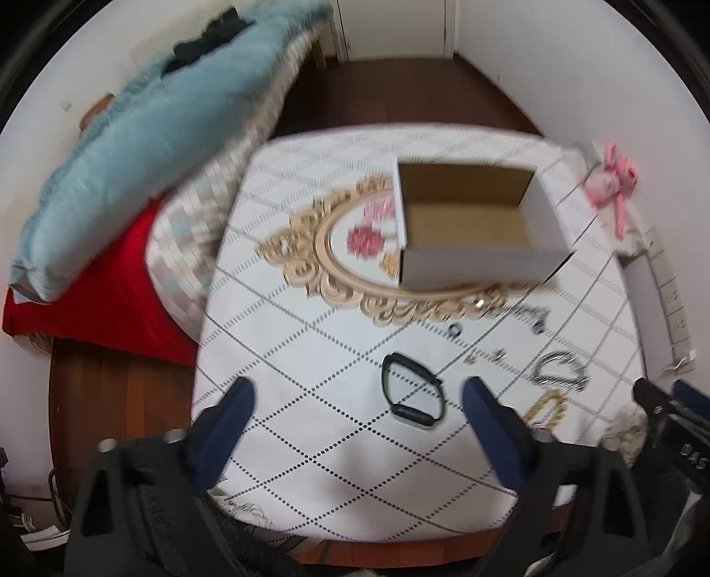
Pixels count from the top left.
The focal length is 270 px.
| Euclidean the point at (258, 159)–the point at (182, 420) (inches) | 31.7 |
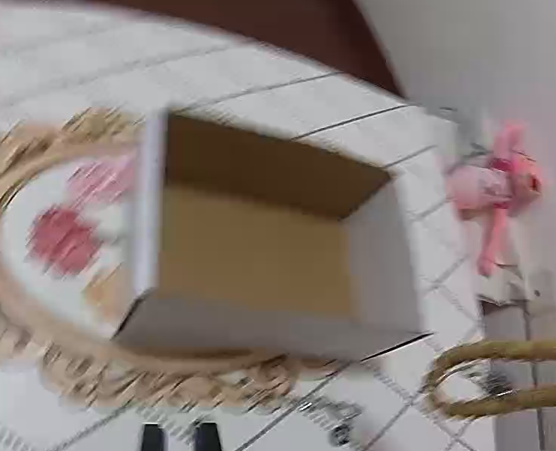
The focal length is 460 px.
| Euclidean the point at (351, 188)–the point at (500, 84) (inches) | 33.8 |
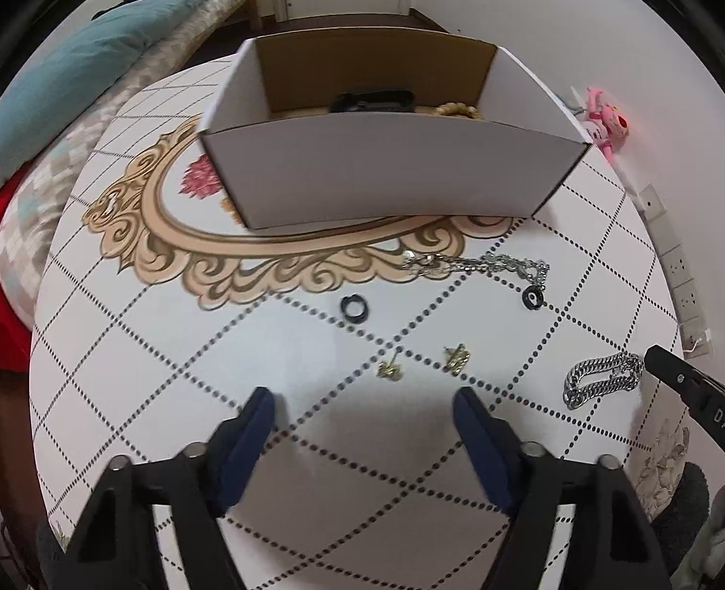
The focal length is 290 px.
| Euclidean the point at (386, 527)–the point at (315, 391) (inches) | 2.9 |
